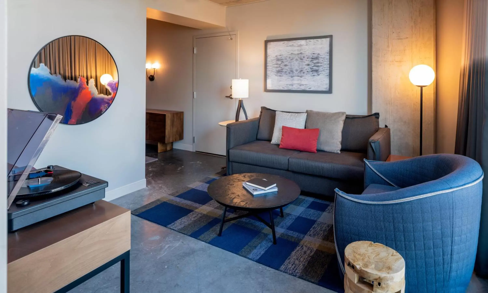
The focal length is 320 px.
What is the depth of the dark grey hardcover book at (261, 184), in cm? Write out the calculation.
Edge pixels: (248, 180), (273, 186)
Real size ~ 21.2 cm
Size in pixels = sqrt((273 - 248)**2 + (186 - 180)**2) = 26 px
Distance from the camera = focal length * real size / size in pixels = 320 * 21.2 / 26 = 260.9 cm
